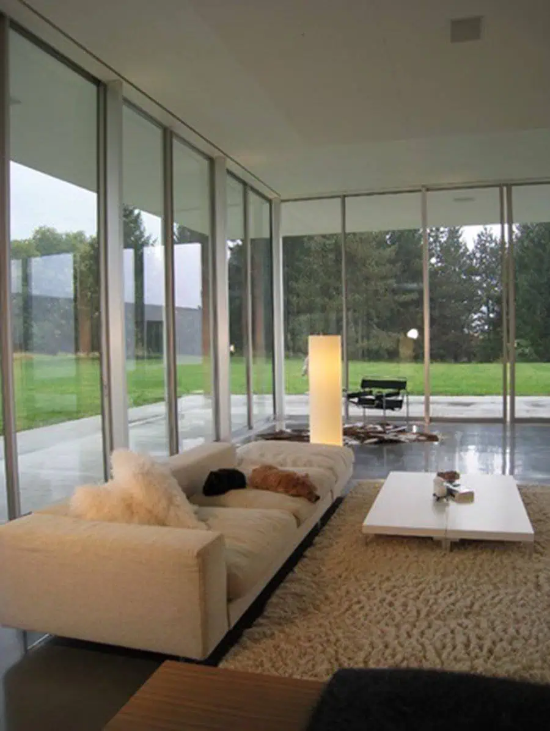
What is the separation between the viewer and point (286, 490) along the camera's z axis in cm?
407

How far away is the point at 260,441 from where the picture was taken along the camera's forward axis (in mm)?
5598

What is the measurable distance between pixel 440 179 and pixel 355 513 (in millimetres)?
6510

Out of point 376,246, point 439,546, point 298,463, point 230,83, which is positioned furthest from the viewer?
point 376,246

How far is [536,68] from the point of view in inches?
214

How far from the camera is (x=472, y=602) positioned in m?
3.21

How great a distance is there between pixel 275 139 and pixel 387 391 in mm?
4730

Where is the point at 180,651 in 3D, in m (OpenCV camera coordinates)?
(-0.37, 1.12, 2.57)

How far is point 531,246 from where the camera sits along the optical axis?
33.0 feet

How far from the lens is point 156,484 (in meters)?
3.03

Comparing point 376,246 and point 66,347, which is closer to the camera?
point 66,347

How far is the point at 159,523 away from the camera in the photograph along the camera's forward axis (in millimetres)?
2980

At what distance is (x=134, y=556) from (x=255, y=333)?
7689 mm

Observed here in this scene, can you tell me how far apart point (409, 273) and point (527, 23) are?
19.7 feet

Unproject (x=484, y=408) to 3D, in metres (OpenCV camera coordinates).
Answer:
(3.34, 0.69, 10.45)

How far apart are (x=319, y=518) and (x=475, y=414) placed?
6.50 m

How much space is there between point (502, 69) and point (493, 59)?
262mm

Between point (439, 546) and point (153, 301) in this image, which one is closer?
point (439, 546)

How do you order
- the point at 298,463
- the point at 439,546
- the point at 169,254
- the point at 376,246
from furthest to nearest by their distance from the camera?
the point at 376,246, the point at 169,254, the point at 298,463, the point at 439,546

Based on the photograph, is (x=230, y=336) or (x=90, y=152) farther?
(x=230, y=336)

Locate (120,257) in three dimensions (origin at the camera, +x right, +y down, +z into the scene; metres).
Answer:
(-1.35, -0.95, 5.73)

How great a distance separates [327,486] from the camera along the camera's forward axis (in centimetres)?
447

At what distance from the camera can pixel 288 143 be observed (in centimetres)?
754
